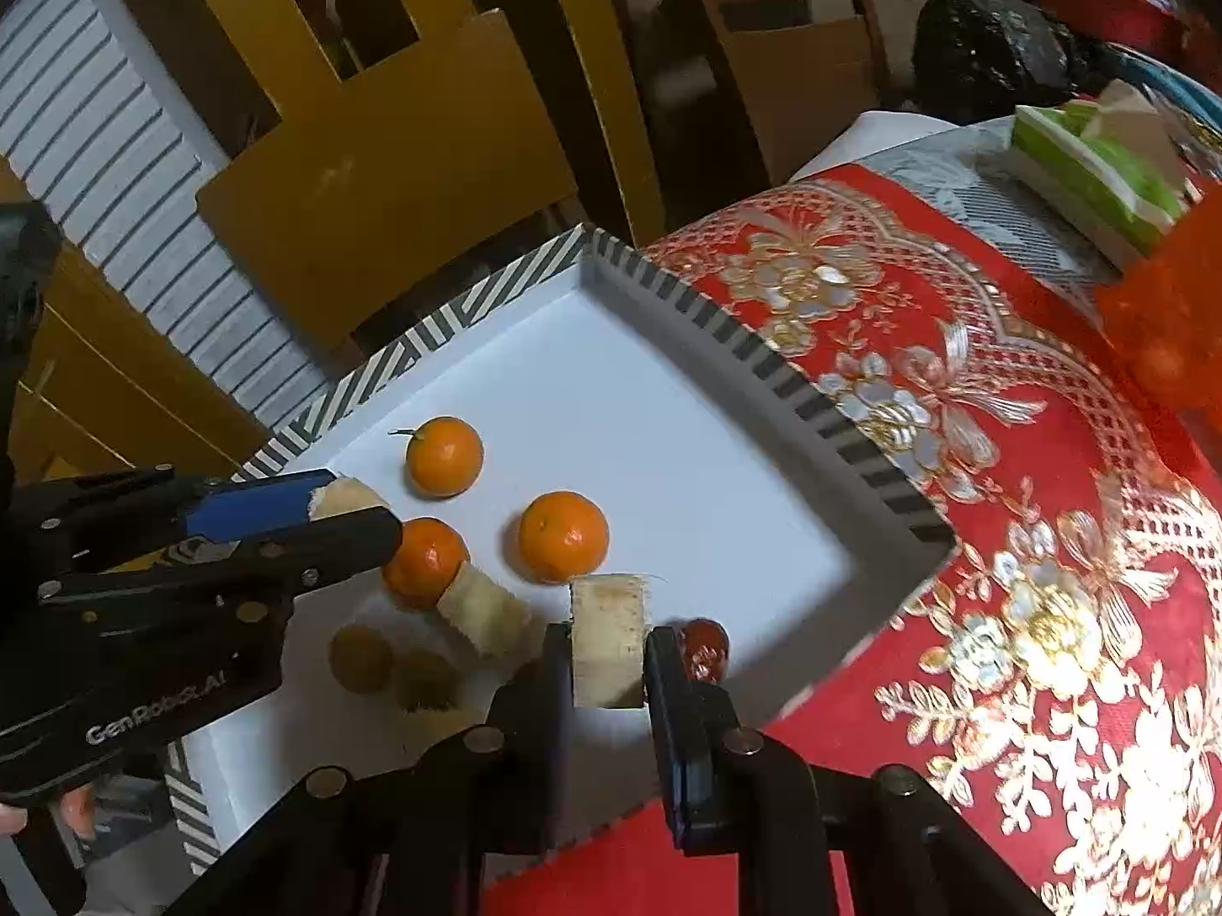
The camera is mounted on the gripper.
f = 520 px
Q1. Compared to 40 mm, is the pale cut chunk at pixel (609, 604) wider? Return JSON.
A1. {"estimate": false}

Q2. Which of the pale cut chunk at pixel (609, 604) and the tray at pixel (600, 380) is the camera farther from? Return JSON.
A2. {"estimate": "tray"}

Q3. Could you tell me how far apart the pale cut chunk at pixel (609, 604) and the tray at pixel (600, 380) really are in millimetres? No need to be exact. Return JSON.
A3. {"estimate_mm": 138}

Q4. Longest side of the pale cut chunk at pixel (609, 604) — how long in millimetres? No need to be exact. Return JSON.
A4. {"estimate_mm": 30}

